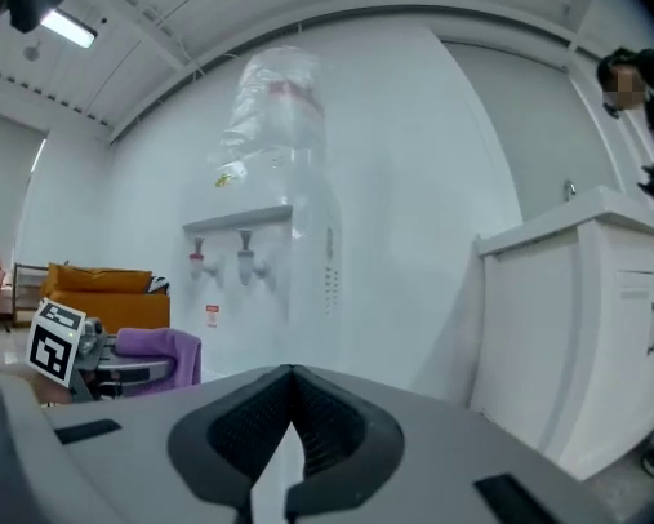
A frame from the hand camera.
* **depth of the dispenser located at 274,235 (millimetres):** 300
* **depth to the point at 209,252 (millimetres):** 330
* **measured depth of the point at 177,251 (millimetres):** 319
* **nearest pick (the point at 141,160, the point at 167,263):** point at 167,263
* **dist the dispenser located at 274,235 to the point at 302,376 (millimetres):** 243
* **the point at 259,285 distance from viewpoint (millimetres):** 297
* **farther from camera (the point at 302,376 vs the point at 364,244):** point at 364,244
